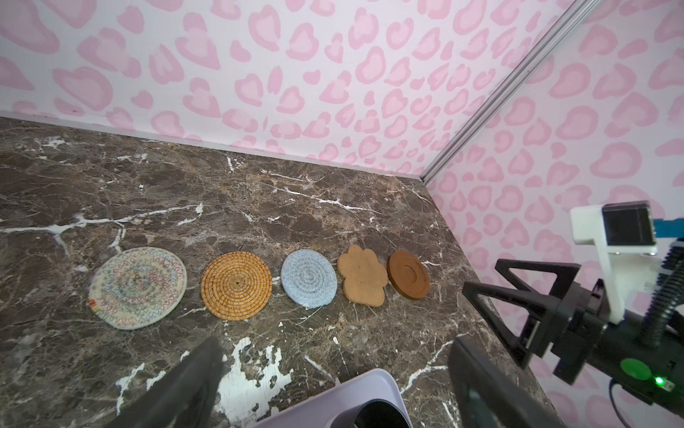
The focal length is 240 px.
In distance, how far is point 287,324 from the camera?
0.381 m

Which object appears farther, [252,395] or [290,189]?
[290,189]

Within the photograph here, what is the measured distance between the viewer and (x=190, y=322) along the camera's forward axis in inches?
12.98

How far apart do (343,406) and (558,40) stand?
0.867m

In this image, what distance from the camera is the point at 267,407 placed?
0.313 meters

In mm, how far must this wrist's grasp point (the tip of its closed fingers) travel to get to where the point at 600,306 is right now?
253

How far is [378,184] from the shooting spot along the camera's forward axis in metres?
0.712

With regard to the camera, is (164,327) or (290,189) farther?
(290,189)

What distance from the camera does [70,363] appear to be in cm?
26.2

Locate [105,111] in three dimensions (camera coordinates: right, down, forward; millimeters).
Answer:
(-424, -180, 447)

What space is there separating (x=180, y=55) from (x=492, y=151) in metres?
0.798

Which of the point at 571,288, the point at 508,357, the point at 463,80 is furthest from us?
the point at 463,80

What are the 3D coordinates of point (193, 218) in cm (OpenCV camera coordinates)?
(-24.2, 0.8, 41.6)

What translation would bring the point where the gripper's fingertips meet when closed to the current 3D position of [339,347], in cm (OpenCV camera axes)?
(1.1, 15.5, 30.1)

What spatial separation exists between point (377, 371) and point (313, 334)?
0.384ft

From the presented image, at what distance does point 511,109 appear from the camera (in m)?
0.666

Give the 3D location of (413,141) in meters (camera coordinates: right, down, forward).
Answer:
(0.251, -0.211, 0.743)

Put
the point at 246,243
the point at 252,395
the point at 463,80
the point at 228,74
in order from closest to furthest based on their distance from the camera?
the point at 252,395
the point at 246,243
the point at 228,74
the point at 463,80

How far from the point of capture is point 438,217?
0.749m

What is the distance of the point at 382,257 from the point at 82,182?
21.73 inches

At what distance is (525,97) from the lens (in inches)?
25.12

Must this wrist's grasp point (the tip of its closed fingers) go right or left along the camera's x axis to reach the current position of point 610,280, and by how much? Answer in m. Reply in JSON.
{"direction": "right", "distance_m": 0.232}

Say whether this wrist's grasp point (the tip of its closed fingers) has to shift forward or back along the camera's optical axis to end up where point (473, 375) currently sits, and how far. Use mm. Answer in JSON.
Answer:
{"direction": "back", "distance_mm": 17}

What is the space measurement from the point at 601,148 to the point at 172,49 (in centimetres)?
87.2

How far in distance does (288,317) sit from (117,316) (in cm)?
21.8

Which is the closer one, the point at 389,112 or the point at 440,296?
the point at 440,296

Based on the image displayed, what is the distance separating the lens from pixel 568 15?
0.553 meters
